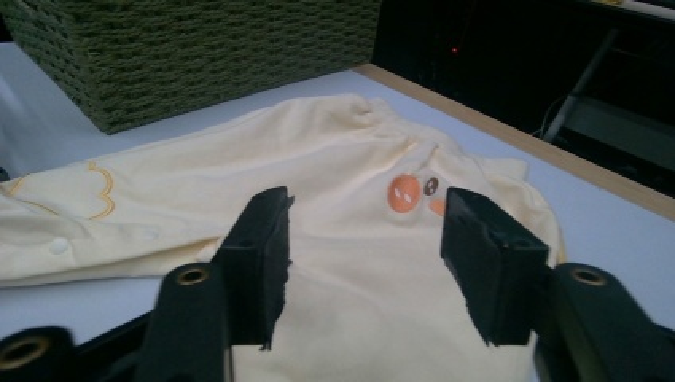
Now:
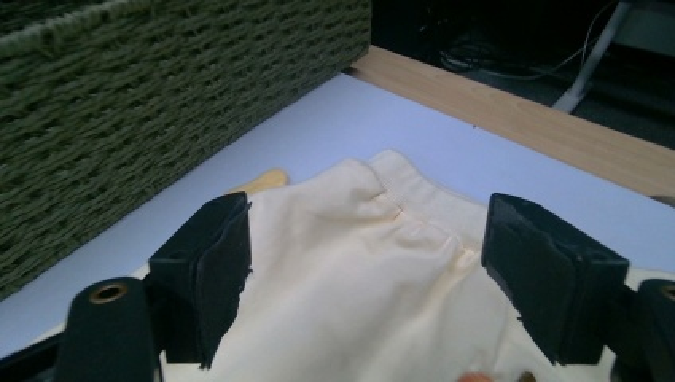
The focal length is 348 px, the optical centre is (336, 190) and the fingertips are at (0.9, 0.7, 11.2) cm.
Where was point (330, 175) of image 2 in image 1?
[341, 96]
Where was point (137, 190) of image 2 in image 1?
[215, 92]
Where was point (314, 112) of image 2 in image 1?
[329, 84]
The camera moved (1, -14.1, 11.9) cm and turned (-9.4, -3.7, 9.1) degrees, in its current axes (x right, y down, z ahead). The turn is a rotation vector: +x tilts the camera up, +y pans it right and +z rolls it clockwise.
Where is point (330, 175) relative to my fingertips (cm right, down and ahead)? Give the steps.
In image 1: (341, 96)
Lens distortion: small
Without the rotation = (341, 96) rotated by (9.4, 3.7, -9.1) degrees = (344, 30)
Parallax in y = 30 - 175 = -145 px
Pixels from centre = 30 - 190 = -160 px
Depth = (focal length × move down - pixels from centre × move ahead) / parallax = (348 × (-14.1) - (-160) × 11.9) / (-145) = (-4906.8 - (-1904)) / (-145) = -3002.8 / (-145) = 20.7 cm
Right of the camera = (x - centre x) × depth / focal length = (330 - 336) × 20.7 / 348 = -0.4 cm
Down from the camera = (y - centre y) × depth / focal length = (175 - 190) × 20.7 / 348 = -0.9 cm
Offset = (right, down, depth) - fingertips = (-0.4, -0.9, 20.7) - (0.9, 0.7, 11.2) = (-1.3, -1.6, 9.5) cm
Would the fingertips close on that exact spot? no
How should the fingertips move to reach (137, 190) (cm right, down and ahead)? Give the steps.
In image 1: (215, 92)
Lens distortion: small
Without the rotation = (215, 92) rotated by (9.4, 3.7, -9.1) degrees = (215, 50)
Parallax in y = 50 - 190 = -140 px
Pixels from centre = 50 - 190 = -140 px
Depth = (focal length × move down - pixels from centre × move ahead) / parallax = (348 × (-14.1) - (-140) × 11.9) / (-140) = (-4906.8 - (-1666)) / (-140) = -3240.8 / (-140) = 23.1 cm
Right of the camera ≈ -13.4 cm
Down from the camera ≈ 0.0 cm
Offset = (right, down, depth) - fingertips = (-13.4, 0.0, 23.1) - (0.9, 0.7, 11.2) = (-14.3, -0.7, 11.9) cm
Would the fingertips close on that exact spot? no
